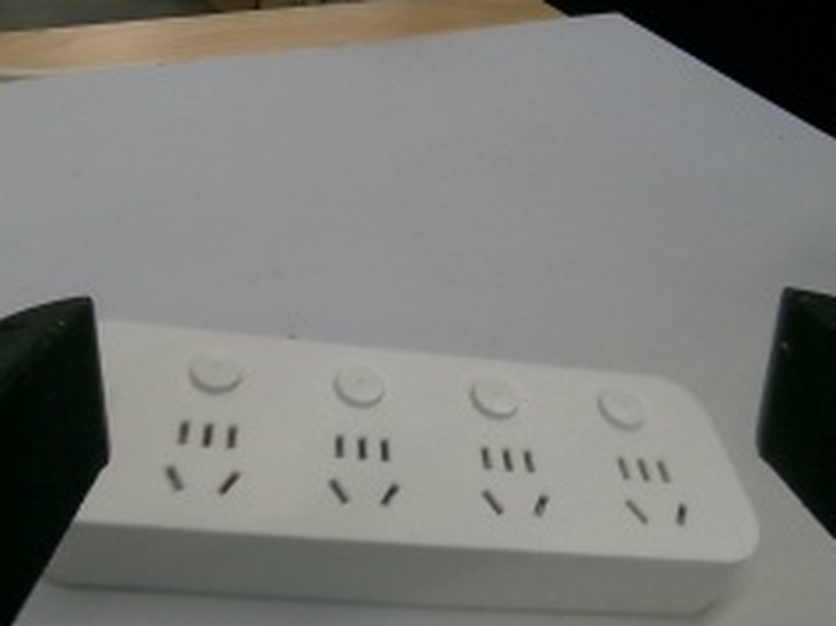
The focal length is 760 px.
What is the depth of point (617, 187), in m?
0.402
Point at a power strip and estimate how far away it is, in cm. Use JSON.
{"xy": [334, 473], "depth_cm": 20.0}
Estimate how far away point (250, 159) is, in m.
0.358
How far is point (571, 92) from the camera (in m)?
0.481
